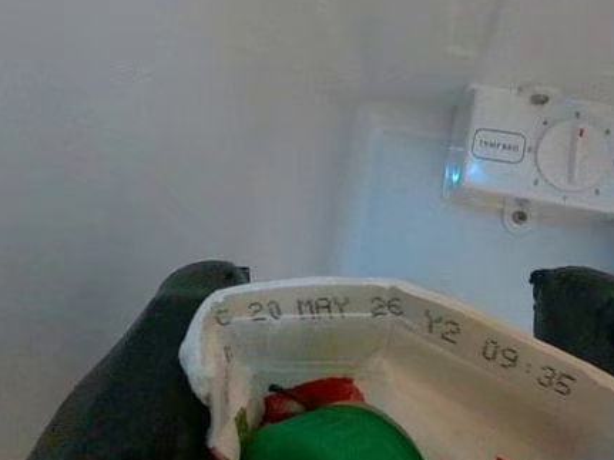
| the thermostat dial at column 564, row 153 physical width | 3.2 cm |
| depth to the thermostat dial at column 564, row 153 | 26.0 cm |
